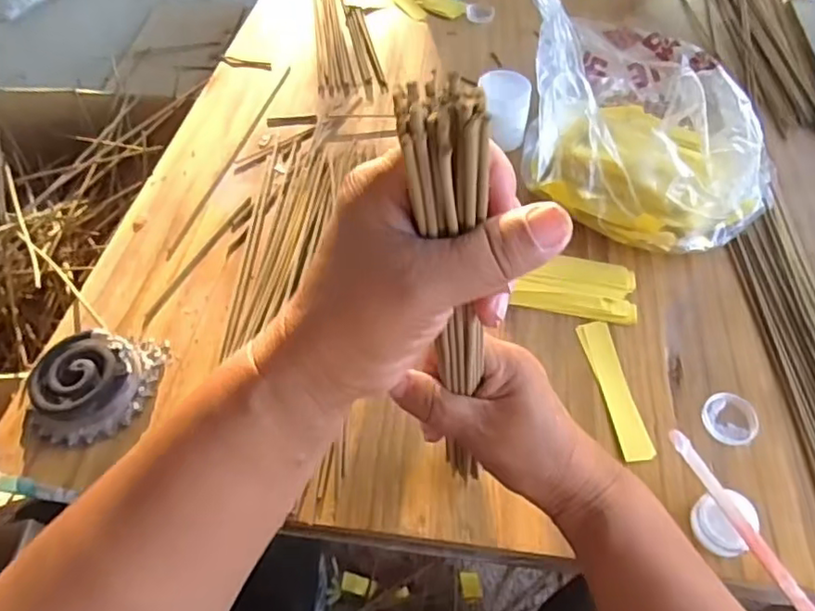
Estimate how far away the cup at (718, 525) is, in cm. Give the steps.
Edges: (689, 523), (759, 523)
Actual size ~ 4.6 cm
Size in pixels = 759 - 689 = 70 px
Focal length ~ 600 px
Depth = focal length * actual size / size in pixels = 600 * 4.6 / 70 = 39.4 cm
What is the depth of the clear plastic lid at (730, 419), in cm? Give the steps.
Edges: (700, 418), (758, 418)
Actual size ~ 4.2 cm
Size in pixels = 758 - 700 = 58 px
Depth = focal length * actual size / size in pixels = 600 * 4.2 / 58 = 43.4 cm
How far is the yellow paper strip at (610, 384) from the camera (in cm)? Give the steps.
Edges: (589, 322), (642, 461)
Actual size ~ 11.5 cm
Size in pixels = sqrt((642 - 589)**2 + (461 - 322)**2) = 149 px
Depth = focal length * actual size / size in pixels = 600 * 11.5 / 149 = 46.3 cm
